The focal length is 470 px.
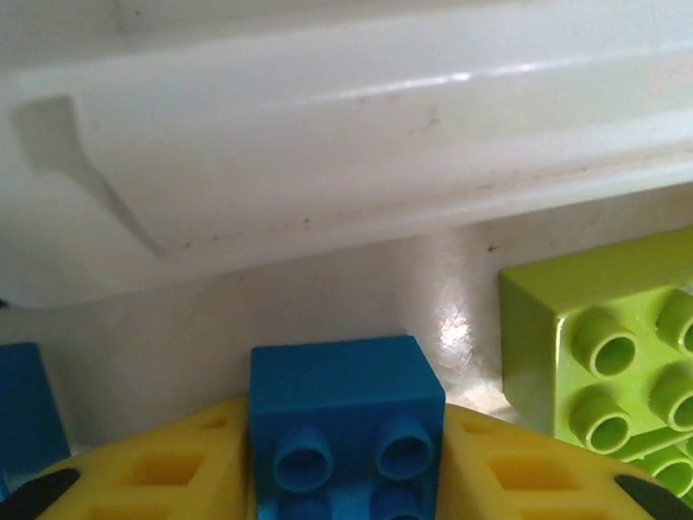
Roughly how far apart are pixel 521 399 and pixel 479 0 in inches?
2.92

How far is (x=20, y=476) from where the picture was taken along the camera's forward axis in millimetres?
73

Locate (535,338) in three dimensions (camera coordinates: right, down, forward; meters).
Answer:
(0.034, 0.014, 0.084)

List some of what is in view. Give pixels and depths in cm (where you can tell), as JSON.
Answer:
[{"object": "desk", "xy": [428, 293], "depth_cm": 9.2}, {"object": "blue lego", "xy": [345, 406], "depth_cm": 7.3}, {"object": "white bin", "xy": [351, 142]}]

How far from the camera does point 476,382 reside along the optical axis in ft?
0.333

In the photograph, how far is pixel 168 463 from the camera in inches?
2.83

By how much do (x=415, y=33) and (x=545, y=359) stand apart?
0.212ft

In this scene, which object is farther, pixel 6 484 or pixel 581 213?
pixel 581 213

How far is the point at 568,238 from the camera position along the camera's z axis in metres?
0.093

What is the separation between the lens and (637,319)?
7.8cm

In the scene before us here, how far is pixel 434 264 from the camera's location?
3.52 inches

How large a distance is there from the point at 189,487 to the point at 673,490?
0.109 meters

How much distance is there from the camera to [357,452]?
3.01 inches

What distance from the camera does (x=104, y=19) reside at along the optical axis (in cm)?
6.4

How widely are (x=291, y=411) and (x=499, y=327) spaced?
48 mm

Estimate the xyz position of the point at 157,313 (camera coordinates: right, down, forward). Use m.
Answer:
(-0.034, 0.010, 0.083)

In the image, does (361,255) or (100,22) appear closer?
(100,22)
